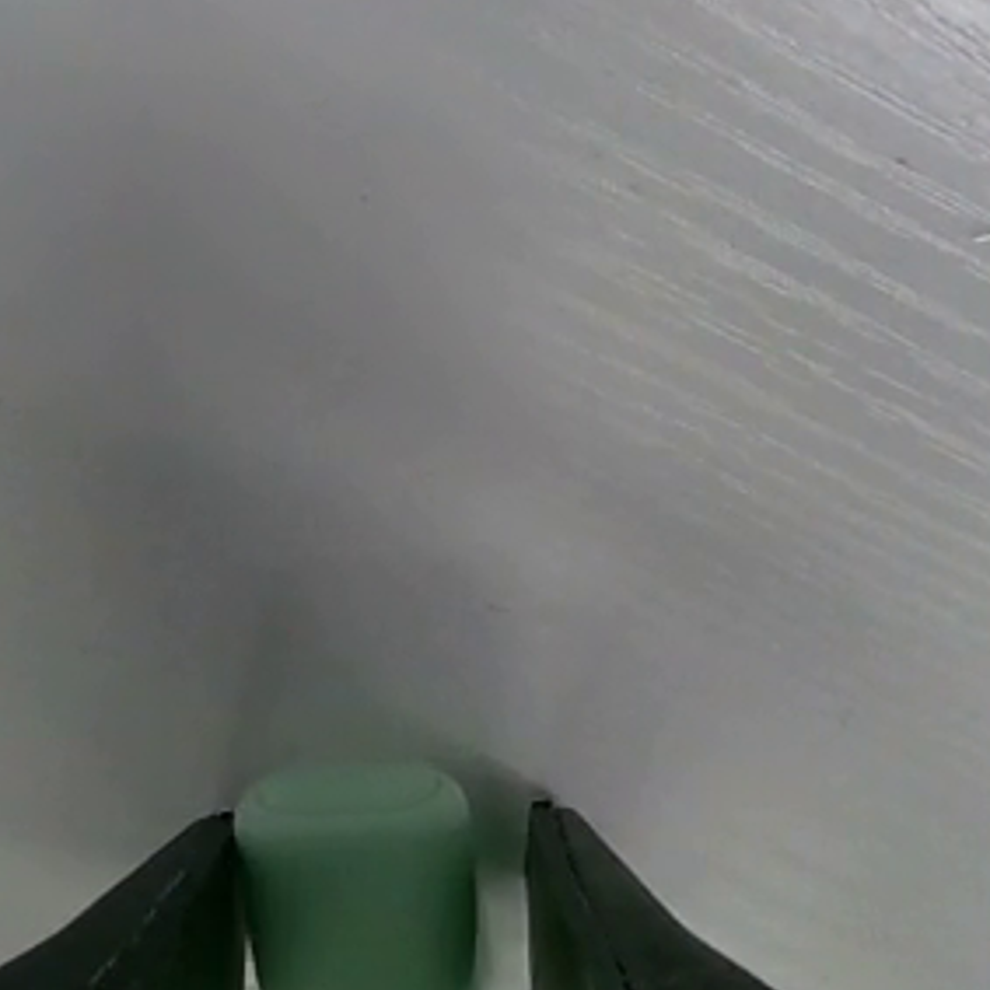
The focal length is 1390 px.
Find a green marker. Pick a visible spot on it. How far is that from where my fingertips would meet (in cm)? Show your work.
Where the fingertips would meet: pixel (385, 843), depth ≈ 14.9 cm
Green marker: pixel (351, 848), depth ≈ 13.2 cm
Forward = object depth − fingertip depth = 13.2 − 14.9 = -1.7 cm
Right of the fingertips ≈ -0.3 cm
Down from the fingertips ≈ -0.2 cm
Total distance = √(forward² + right² + down²) = √((-1.7)² + (-0.3)² + (-0.2)²) = 1.7 cm
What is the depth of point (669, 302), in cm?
12.7
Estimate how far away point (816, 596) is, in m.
0.14
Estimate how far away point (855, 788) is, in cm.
14.5
